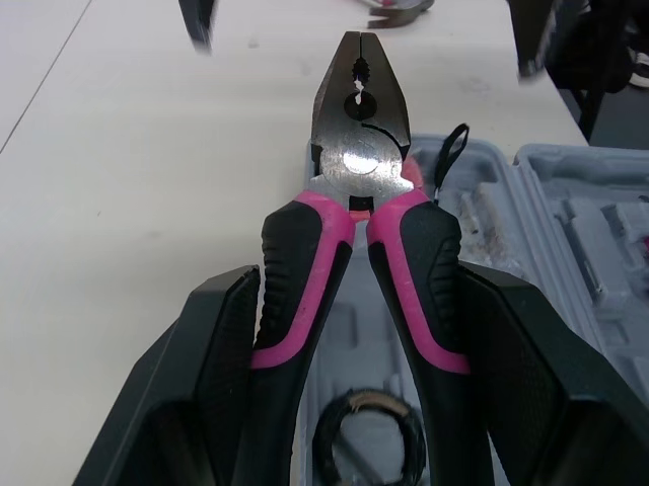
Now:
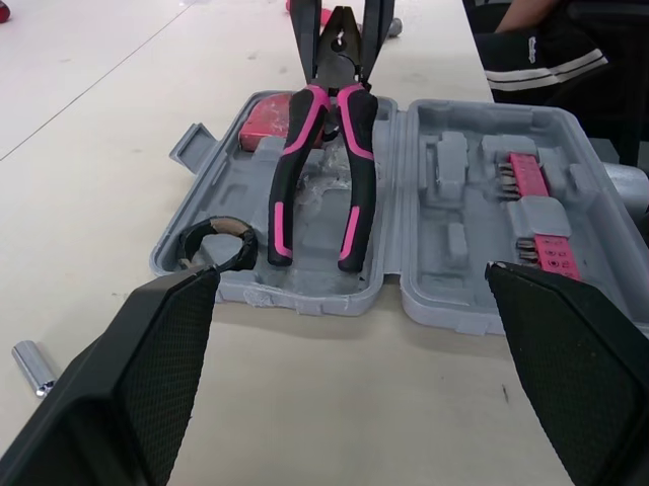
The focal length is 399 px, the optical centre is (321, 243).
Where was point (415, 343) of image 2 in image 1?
out of view
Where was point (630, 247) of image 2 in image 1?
out of view
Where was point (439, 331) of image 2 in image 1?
out of view
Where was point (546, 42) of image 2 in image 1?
out of view
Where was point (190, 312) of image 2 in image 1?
on the gripper
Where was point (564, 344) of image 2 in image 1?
on the gripper
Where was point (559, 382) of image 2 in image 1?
on the gripper
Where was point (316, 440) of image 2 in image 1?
out of view
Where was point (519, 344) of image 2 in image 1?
on the gripper
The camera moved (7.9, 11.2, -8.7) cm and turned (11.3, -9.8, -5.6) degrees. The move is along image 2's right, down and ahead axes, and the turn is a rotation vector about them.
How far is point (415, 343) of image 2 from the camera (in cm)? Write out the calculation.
In image 1: out of view, so can't triangulate
Depth: about 18.9 cm
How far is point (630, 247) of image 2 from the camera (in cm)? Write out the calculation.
In image 1: out of view, so can't triangulate
Depth: about 20.6 cm
